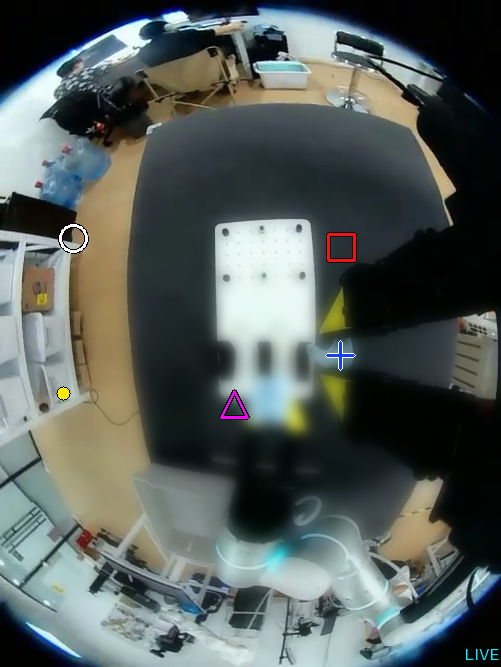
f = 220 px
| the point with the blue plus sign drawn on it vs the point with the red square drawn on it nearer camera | point with the blue plus sign drawn on it |
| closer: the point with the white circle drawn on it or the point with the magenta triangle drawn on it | point with the magenta triangle drawn on it |
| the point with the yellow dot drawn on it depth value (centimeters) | 115 |
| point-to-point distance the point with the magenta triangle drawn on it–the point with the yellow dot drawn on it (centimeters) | 150 |
